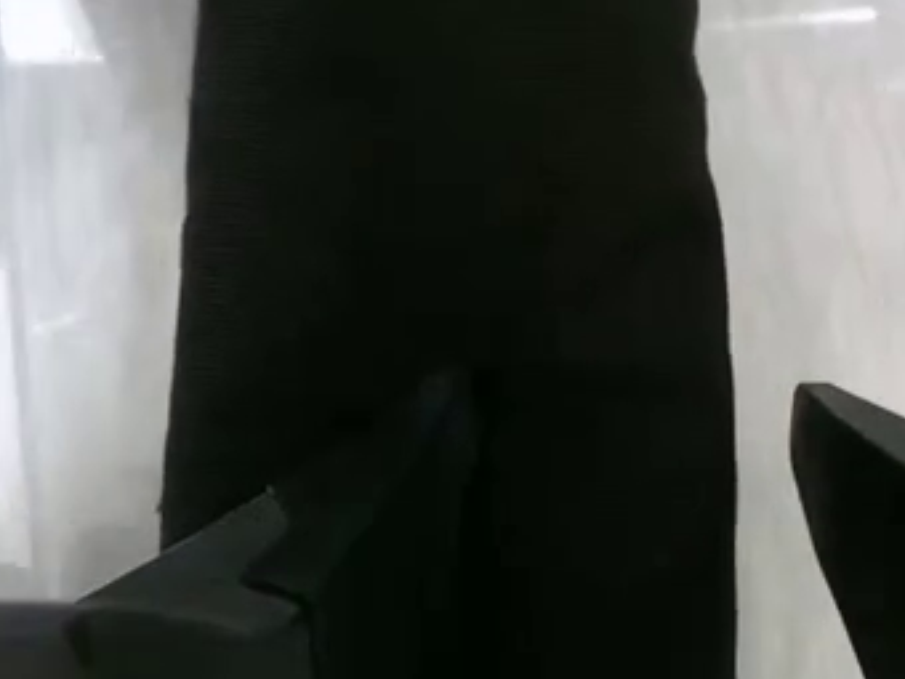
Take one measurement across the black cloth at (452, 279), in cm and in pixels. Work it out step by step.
Real span ≈ 6.9 cm
Edges: (182, 279), (725, 279)
Span in the image = 725 − 182 = 543 px
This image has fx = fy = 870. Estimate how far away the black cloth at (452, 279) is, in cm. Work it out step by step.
Depth = focal length × real span / span in the image = 870 × 6.9 / 543 = 11.1 cm
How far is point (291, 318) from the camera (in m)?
0.10
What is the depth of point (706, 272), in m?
0.12
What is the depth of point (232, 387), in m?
0.10
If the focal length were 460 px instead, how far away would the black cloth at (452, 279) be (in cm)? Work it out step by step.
Depth = focal length × real span / span in the image = 460 × 6.9 / 543 = 5.8 cm
